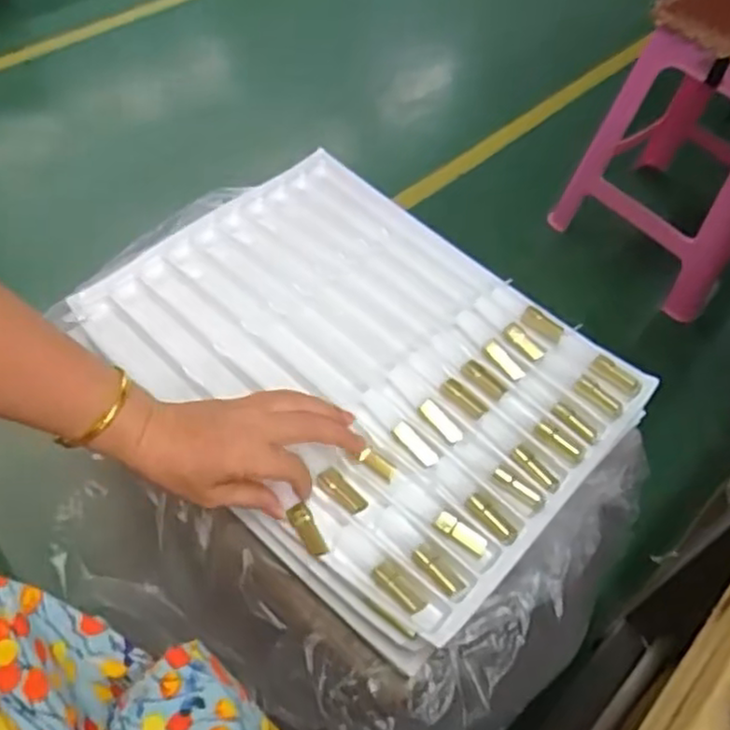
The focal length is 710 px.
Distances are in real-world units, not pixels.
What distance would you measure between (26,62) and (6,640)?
176.9 centimetres

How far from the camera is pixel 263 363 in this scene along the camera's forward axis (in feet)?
1.880

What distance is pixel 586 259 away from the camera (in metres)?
1.453

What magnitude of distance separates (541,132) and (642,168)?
0.803 ft

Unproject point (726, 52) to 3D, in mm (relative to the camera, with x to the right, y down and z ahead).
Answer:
(555, -479, 1083)

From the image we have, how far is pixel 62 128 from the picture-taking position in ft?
5.420

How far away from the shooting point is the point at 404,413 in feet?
1.825

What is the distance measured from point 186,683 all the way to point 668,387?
112.8 centimetres

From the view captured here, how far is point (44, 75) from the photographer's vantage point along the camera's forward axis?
5.613 feet

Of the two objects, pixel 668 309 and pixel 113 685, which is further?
pixel 668 309

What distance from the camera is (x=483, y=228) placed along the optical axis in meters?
1.474

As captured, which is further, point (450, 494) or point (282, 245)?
point (282, 245)

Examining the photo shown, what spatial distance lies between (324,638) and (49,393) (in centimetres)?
26.5

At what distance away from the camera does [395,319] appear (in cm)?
61.3

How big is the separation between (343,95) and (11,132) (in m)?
0.824

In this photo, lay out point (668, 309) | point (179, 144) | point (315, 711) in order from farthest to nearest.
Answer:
point (179, 144)
point (668, 309)
point (315, 711)

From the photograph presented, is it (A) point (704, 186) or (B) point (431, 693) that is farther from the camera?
(A) point (704, 186)

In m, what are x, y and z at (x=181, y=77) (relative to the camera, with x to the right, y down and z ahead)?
(-0.472, -0.739, 1.817)

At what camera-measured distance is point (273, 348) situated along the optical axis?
57.9 cm

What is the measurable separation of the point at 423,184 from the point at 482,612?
118.2cm

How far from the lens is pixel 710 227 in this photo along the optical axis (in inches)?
49.20

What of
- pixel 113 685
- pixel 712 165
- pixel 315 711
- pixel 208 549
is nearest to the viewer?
pixel 113 685

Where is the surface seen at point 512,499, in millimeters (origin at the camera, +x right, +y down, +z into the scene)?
(109, 100, 521)
